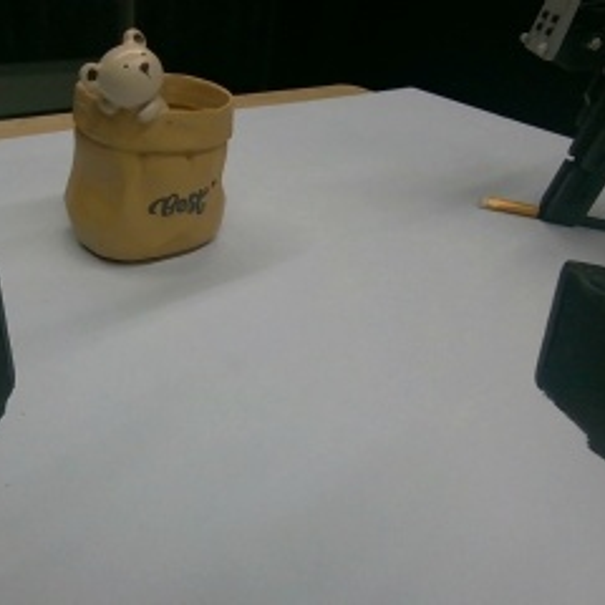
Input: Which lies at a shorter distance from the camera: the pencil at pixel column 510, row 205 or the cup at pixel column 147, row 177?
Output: the cup
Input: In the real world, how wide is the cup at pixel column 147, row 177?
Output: 7.3 centimetres
